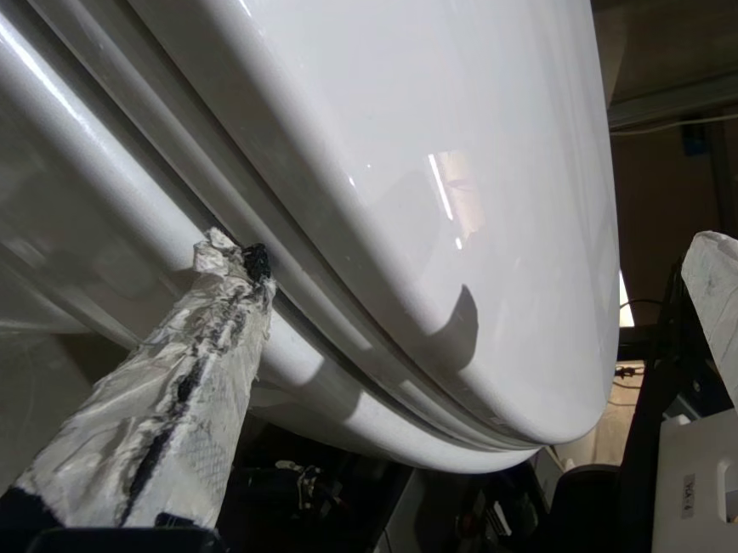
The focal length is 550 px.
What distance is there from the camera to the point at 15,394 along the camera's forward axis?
1.578ft

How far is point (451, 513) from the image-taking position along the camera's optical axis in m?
0.523

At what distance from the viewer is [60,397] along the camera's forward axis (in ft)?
1.661

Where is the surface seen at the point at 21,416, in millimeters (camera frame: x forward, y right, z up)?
(482, -281, -115)

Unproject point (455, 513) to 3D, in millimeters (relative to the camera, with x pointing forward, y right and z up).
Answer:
(534, 86, -234)

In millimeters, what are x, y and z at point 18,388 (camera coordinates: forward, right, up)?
(482, -284, -92)

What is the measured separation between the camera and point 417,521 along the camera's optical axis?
0.473m

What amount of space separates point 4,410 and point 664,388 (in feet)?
1.899

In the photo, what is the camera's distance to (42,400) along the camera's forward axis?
0.494 m

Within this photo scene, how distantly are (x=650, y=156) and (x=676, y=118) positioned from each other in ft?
0.331

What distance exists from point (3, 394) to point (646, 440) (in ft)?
1.791

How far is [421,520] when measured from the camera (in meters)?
0.475

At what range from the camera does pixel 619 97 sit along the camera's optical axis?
47.30 inches

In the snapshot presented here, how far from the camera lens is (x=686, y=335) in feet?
1.900

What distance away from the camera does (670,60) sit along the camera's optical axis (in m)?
1.122
